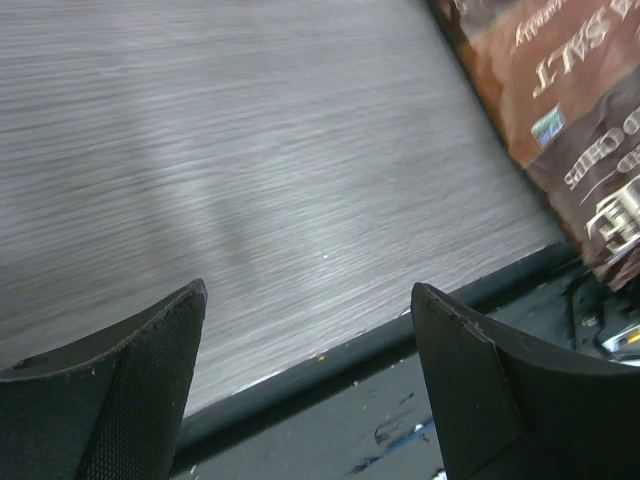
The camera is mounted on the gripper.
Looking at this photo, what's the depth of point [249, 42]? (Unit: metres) It's about 0.200m away.
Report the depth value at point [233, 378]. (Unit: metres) Approximately 0.217m.
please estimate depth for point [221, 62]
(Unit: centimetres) It's 19.5cm away.
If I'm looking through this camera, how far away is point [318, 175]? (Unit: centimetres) About 22.5cm.
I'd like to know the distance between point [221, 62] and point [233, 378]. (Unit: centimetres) 16.7cm or so.
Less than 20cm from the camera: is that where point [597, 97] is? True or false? false
